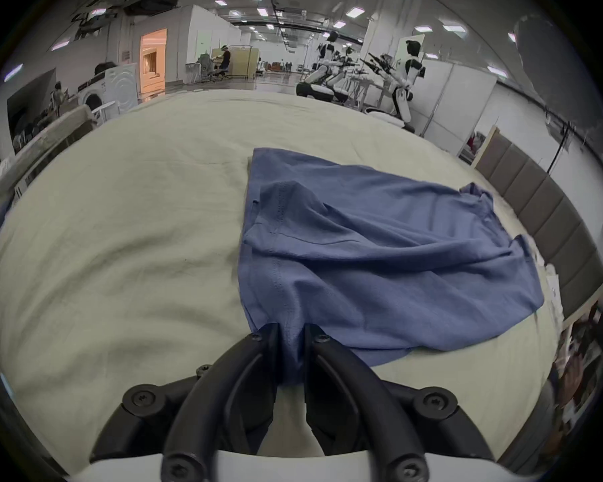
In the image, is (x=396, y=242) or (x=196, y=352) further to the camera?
(x=396, y=242)

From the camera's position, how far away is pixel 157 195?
0.494 feet

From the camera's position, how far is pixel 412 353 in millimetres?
124

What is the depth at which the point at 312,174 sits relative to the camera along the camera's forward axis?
210 millimetres

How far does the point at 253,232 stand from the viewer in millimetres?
153

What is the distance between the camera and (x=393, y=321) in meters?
0.133

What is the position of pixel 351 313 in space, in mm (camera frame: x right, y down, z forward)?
(38, 55, 136)

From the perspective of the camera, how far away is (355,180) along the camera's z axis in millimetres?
219

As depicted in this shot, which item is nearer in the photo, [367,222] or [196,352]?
[196,352]

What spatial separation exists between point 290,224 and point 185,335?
0.121 meters

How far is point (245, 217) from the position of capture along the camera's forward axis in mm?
154

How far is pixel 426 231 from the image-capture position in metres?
0.208

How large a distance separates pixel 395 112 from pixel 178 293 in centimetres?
307.8

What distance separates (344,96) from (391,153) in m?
4.718

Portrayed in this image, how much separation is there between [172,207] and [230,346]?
0.131 m

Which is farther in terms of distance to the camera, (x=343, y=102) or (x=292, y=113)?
(x=343, y=102)

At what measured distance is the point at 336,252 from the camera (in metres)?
0.155

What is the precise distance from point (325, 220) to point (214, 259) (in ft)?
0.329

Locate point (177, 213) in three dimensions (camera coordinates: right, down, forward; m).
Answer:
(-0.107, -0.024, 0.140)

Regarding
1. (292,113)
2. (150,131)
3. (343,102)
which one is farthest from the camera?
(343,102)

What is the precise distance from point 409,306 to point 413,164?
0.356 metres

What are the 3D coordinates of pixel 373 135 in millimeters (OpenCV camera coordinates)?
(196, -283, 438)

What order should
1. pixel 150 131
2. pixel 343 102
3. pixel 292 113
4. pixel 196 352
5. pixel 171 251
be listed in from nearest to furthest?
1. pixel 196 352
2. pixel 171 251
3. pixel 150 131
4. pixel 292 113
5. pixel 343 102
